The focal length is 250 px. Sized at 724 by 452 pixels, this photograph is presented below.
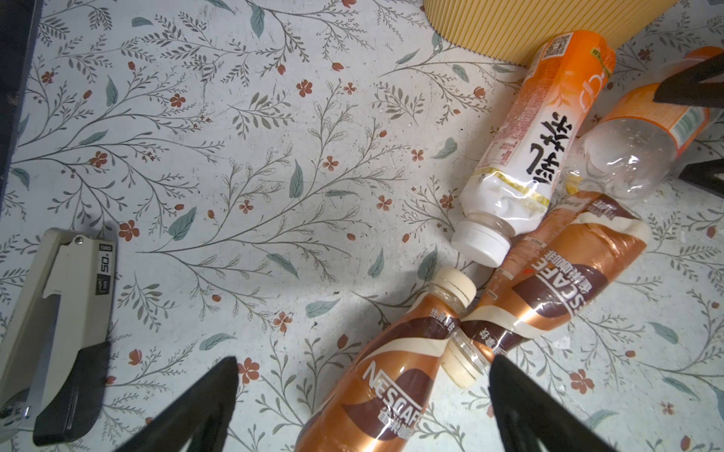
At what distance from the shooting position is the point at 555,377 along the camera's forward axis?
212 millimetres

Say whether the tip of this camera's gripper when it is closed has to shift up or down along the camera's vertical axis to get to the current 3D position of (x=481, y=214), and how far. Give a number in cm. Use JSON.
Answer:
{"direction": "up", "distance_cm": 5.9}

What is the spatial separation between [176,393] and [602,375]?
1.173 feet

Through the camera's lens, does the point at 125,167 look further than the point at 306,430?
Yes

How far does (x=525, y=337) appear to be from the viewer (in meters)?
0.179

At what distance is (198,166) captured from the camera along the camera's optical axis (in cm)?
24.4

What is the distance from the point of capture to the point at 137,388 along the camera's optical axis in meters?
0.214

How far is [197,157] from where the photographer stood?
24.5 centimetres

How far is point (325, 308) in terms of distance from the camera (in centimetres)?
22.2

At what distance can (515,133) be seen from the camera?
0.641 ft

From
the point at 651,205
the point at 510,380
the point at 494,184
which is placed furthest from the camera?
the point at 651,205

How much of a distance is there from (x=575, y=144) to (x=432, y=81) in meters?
0.136

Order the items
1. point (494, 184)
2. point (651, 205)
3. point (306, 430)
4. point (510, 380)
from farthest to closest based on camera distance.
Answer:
point (651, 205)
point (494, 184)
point (306, 430)
point (510, 380)

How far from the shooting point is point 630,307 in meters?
0.219

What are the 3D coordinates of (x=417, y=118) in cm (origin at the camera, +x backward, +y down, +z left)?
(-24.9, -9.9, -5.4)

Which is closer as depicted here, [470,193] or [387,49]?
[470,193]

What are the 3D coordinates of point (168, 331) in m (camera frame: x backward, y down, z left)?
(-0.221, 0.086, 0.169)

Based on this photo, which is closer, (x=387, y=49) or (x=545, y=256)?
(x=545, y=256)

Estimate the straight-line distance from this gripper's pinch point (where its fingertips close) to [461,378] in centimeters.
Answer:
12.7

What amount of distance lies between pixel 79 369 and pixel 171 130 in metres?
0.201

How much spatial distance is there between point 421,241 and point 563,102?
0.147 meters

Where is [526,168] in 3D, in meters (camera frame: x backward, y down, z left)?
(-0.185, -0.039, -0.119)

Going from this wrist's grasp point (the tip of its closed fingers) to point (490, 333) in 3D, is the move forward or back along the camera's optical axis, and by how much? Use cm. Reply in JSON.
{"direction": "forward", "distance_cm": 8.9}

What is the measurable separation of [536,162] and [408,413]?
7.23 inches

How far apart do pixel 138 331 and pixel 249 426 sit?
0.124m

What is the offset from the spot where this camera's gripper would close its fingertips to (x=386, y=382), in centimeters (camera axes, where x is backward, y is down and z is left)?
(-6.7, 4.2, -1.6)

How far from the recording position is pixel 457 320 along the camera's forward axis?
7.41 inches
